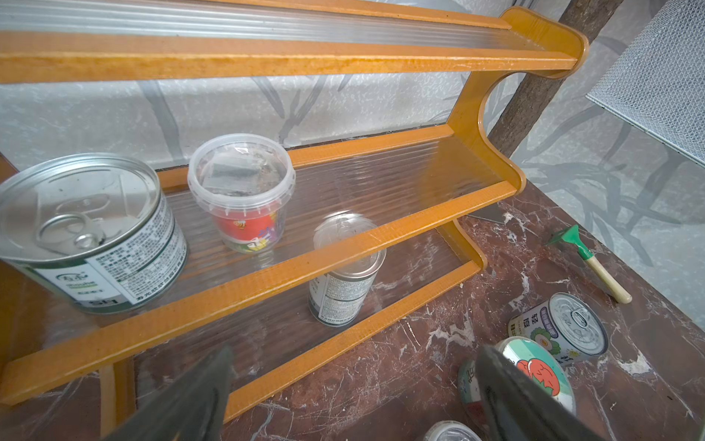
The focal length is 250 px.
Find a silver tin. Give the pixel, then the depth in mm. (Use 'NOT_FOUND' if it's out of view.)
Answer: (93,232), 130 mm
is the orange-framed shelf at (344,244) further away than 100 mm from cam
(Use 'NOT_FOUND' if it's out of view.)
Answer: Yes.
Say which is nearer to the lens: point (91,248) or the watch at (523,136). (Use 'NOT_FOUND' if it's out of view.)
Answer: NOT_FOUND
